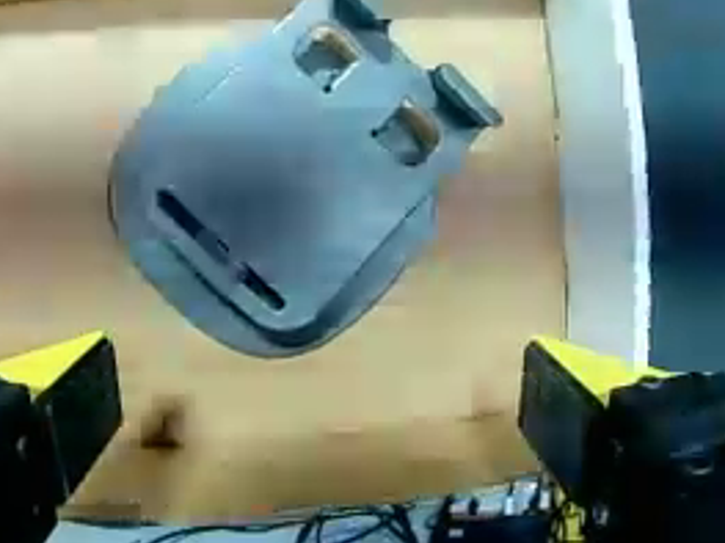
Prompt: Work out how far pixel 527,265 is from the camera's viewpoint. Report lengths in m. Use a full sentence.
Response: Seen from the camera, pixel 527,265 lies at a depth of 0.174 m.

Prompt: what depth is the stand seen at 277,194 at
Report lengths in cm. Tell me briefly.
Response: The stand seen at 277,194 sits 13.4 cm from the camera.

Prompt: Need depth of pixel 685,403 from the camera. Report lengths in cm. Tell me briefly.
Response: The distance from the camera to pixel 685,403 is 7.7 cm.

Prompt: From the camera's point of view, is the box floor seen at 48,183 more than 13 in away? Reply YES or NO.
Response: NO

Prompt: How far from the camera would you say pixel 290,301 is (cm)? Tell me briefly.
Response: Pixel 290,301 has a depth from the camera of 13.9 cm.

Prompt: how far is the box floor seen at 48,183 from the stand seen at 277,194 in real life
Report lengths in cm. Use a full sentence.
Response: The straight-line distance between the stand seen at 277,194 and the box floor seen at 48,183 is 6.9 cm.

